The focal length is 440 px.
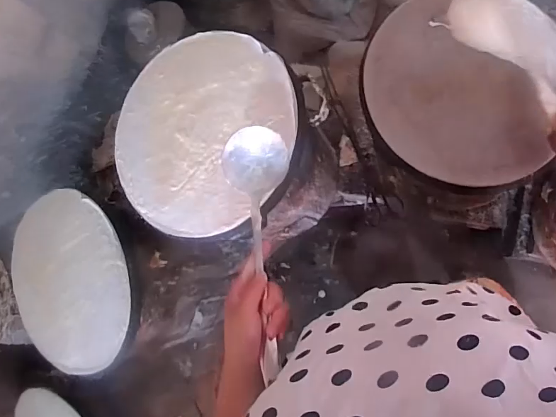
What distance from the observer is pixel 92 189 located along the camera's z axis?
5.323 ft

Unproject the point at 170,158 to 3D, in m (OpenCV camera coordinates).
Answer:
(-0.195, -0.083, 0.763)

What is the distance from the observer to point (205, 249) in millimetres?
1220

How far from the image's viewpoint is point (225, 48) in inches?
29.82

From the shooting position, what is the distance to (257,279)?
0.517 meters

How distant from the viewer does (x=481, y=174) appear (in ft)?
2.134

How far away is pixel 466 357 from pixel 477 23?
560 mm

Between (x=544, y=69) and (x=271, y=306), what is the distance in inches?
22.08

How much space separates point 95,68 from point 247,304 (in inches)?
51.46

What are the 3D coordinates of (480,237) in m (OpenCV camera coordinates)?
(0.665, 0.106, 1.328)

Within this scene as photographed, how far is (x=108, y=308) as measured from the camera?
782 millimetres

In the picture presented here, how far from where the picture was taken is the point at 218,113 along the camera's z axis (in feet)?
2.442

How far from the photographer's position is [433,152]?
647 millimetres

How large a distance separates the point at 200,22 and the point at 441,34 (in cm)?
138.8

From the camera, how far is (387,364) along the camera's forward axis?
0.316m

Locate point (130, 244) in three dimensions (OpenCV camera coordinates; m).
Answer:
(-0.305, 0.079, 0.855)
